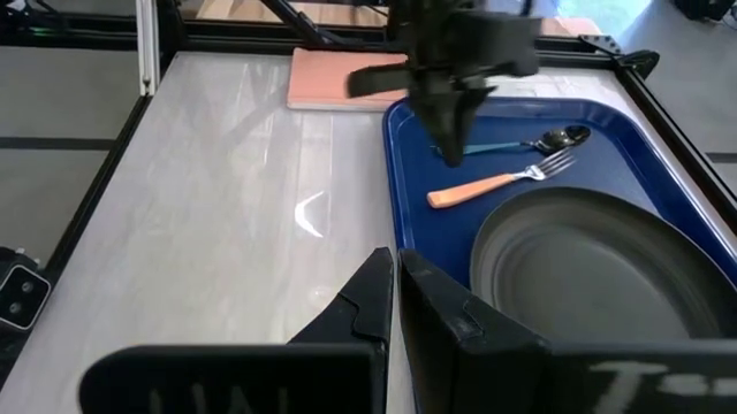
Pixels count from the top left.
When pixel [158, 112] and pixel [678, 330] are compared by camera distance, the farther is pixel [158, 112].
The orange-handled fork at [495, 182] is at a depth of 45 cm.
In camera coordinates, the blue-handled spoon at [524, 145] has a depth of 50 cm.
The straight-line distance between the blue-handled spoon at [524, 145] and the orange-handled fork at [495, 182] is 10 cm.
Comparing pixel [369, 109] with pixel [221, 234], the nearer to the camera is pixel [221, 234].
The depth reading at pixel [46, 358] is 31 cm.
